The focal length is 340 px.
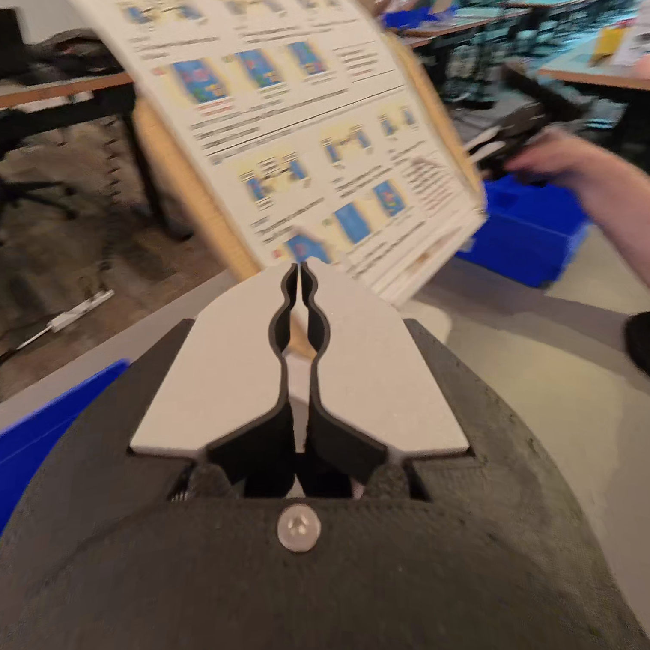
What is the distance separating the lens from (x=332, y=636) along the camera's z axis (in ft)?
0.144

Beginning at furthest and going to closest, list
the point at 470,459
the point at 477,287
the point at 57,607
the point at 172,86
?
the point at 477,287 → the point at 172,86 → the point at 470,459 → the point at 57,607

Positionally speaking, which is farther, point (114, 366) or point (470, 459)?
point (114, 366)

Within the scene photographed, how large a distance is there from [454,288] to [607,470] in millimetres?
276

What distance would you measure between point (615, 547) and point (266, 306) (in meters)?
0.403

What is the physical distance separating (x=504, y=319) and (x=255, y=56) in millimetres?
451

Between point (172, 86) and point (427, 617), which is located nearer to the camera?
point (427, 617)

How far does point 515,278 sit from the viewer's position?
1.857 ft

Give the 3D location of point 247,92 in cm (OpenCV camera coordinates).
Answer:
(-6.0, -17.6, 23.9)

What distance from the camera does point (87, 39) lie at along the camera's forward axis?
3.955 feet

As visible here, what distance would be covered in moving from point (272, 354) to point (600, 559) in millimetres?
64

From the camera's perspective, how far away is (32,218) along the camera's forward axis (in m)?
1.946

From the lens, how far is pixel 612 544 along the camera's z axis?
33.8 centimetres

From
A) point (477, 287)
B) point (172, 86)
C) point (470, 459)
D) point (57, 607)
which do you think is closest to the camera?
point (57, 607)

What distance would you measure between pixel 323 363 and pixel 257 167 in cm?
20.4

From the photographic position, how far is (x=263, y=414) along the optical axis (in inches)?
2.78

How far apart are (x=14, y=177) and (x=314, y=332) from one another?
11.261ft

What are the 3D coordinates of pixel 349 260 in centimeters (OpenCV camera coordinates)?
(1.8, -5.4, 27.5)

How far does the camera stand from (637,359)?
46.5 cm

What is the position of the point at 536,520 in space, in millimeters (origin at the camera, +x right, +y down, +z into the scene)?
(32, 29, 60)

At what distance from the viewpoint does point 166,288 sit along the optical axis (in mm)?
1574

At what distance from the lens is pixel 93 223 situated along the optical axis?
75.75 inches
